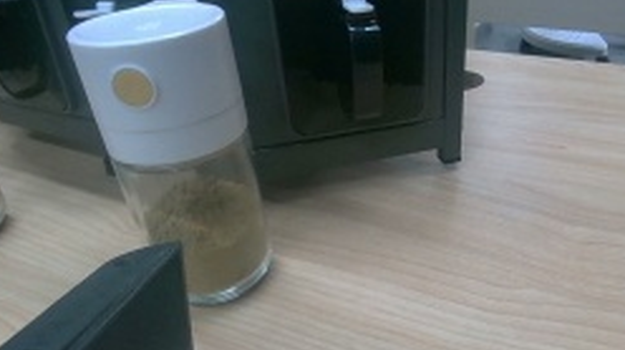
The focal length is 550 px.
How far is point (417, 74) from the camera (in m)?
0.28
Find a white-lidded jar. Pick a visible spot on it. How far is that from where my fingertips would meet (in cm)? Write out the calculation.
Where the fingertips would meet: at (418, 261), depth ≈ 11.2 cm
White-lidded jar: at (149, 51), depth ≈ 16.9 cm
Forward = object depth - fingertip depth = 16.9 - 11.2 = 5.7 cm
Right of the fingertips ≈ -7.8 cm
Down from the fingertips ≈ -6.2 cm
Distance = √(forward² + right² + down²) = √(5.7² + (-7.8)² + (-6.2)²) = 11.5 cm
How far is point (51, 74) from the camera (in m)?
0.31
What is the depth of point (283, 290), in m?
0.26
